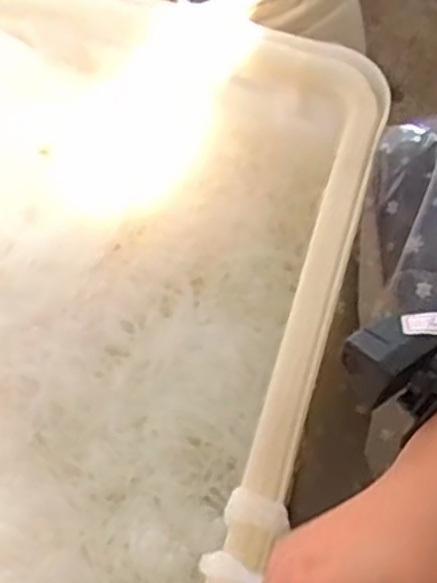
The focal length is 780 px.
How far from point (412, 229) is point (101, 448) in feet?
0.859

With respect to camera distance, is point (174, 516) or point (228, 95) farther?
point (228, 95)

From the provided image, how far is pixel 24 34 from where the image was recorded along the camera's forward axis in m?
0.680

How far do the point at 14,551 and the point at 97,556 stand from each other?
0.187 ft

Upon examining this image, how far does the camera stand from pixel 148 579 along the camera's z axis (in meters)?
0.512

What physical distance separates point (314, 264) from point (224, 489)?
0.555ft

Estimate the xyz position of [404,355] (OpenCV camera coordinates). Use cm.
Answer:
(8.0, 2.8, 33.3)

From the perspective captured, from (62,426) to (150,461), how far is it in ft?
0.237

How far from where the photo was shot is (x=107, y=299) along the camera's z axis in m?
0.610

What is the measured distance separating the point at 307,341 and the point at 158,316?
14.3 cm

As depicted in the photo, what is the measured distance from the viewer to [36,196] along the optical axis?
0.619 metres

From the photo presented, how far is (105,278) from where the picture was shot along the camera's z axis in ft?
2.008

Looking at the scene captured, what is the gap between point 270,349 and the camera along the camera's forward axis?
0.572 meters

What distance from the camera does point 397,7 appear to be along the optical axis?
1136mm

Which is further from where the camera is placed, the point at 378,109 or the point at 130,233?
the point at 130,233

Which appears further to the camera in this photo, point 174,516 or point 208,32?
point 208,32

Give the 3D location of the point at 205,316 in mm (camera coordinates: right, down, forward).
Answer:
(-9, 20, 589)

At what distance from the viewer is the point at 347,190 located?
0.548 metres

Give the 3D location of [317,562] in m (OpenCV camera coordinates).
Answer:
(0.037, 0.102, 0.288)

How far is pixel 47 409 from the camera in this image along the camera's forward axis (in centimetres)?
57.2
